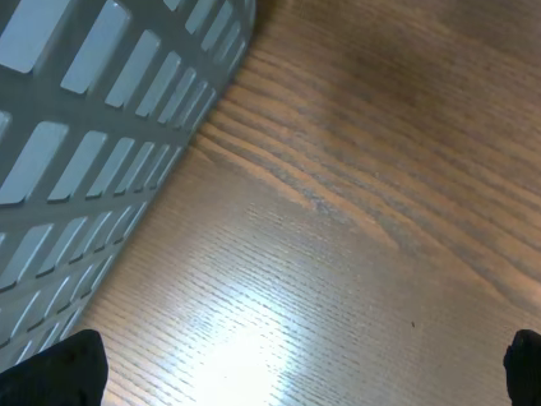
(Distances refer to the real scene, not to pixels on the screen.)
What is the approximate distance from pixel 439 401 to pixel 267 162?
0.636 feet

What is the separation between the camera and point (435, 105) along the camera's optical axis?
26.0 centimetres

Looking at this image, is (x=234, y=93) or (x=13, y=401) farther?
(x=234, y=93)

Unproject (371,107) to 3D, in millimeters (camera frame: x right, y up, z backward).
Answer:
(66, 62, -267)

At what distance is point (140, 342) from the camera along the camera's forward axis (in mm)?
292

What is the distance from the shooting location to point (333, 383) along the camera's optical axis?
0.891 feet

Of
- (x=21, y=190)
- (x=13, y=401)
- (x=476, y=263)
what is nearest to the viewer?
(x=13, y=401)

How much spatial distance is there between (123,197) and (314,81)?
14.0cm

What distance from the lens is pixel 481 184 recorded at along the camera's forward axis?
256mm

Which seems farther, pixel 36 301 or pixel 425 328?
pixel 425 328

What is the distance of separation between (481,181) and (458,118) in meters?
0.044

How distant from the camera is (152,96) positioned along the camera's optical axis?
0.603ft

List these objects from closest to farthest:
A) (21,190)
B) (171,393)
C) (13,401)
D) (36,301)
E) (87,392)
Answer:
(13,401), (87,392), (21,190), (36,301), (171,393)

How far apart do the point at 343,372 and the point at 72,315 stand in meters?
0.180

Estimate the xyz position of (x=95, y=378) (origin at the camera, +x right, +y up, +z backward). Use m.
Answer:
(-0.040, -0.040, -0.097)

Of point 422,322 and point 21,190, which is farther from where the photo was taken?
point 422,322

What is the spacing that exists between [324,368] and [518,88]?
22.1 centimetres

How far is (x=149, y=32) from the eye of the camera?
0.488 ft

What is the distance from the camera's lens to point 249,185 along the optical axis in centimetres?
27.9

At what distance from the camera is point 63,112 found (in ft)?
0.433

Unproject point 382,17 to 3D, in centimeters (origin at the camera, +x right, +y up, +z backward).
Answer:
(7.3, 12.1, -26.5)

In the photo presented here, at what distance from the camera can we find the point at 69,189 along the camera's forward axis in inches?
6.52

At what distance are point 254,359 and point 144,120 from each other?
0.571 feet
